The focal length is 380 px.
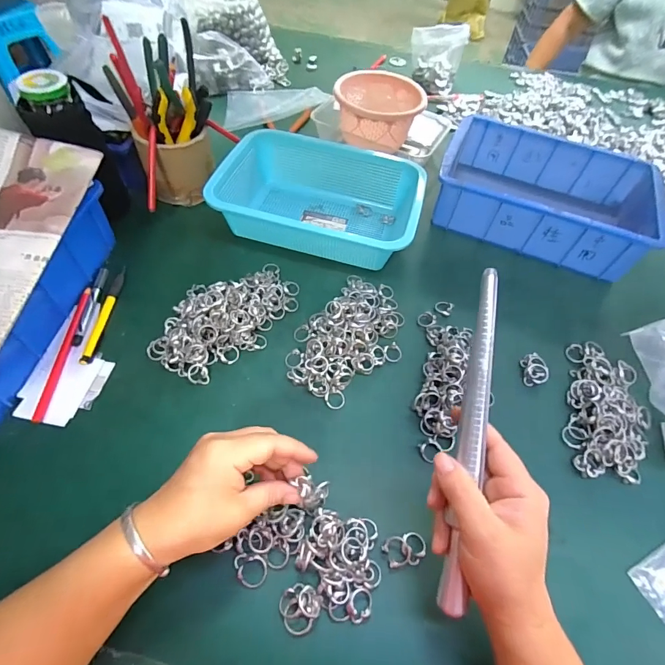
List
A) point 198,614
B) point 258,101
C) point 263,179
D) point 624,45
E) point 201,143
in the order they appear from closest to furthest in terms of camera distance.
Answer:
point 198,614 → point 201,143 → point 263,179 → point 258,101 → point 624,45

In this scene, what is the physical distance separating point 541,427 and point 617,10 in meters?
1.216

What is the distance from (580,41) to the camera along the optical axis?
3.521ft

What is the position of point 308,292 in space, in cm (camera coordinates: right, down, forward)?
(-3.0, -5.2, 49.0)

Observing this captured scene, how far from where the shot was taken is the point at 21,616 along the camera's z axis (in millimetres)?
236

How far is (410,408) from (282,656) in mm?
236

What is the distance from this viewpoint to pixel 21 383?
38.8 cm

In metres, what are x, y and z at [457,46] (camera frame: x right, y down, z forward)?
(0.257, -0.588, 0.781)

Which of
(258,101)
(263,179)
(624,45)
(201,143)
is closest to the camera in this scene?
(201,143)

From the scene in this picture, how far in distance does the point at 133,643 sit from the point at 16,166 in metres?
0.459

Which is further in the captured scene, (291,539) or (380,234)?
(380,234)

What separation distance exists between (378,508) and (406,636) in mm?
93

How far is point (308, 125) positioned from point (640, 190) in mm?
548

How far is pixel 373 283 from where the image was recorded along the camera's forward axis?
0.499m

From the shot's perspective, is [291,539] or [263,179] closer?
[291,539]

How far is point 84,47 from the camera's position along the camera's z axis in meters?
0.515

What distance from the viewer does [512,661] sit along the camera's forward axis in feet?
0.770

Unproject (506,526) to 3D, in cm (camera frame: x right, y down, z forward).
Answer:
(11.0, 12.3, 24.1)

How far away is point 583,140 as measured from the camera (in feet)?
2.327

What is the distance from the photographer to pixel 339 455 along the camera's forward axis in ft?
1.238

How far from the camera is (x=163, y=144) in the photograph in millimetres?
492

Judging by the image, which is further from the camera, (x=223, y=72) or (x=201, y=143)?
(x=223, y=72)

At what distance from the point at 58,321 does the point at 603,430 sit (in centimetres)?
59.6
